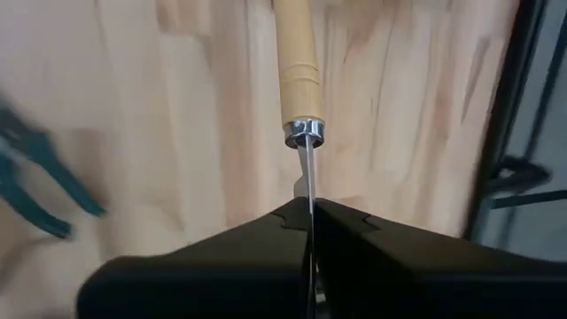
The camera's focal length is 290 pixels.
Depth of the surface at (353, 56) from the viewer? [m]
0.291 metres.
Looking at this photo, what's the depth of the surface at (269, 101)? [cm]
27.2 centimetres.
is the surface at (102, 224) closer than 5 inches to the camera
No.
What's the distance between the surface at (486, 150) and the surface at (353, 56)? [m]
0.243 metres.
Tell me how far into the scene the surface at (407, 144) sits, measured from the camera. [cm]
34.5 centimetres.
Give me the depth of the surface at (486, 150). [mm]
387 millimetres.
